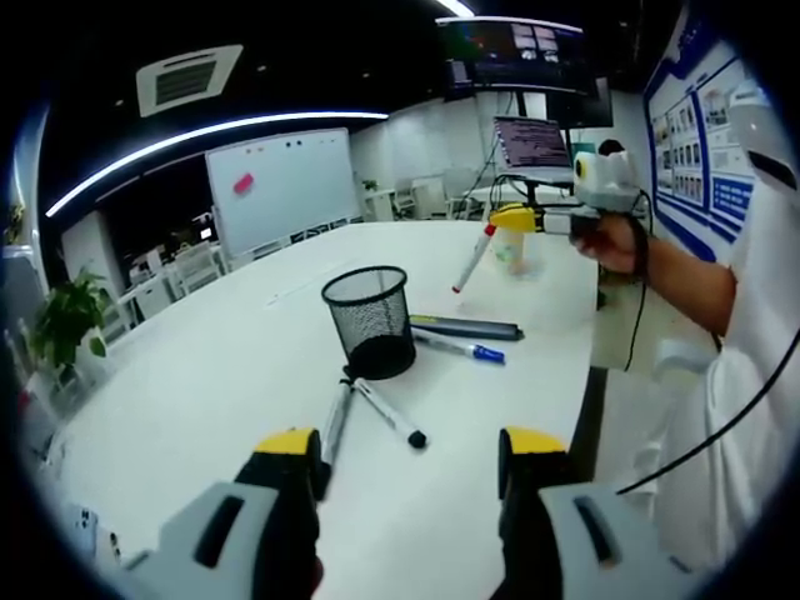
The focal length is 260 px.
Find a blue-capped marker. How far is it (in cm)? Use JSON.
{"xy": [434, 340], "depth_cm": 30.7}
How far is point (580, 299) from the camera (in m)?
0.34
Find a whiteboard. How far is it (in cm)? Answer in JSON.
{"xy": [284, 184], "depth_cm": 120.9}
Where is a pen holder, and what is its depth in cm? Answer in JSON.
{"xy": [365, 299], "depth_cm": 22.6}
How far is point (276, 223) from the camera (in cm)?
123.7
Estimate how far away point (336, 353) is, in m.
0.33
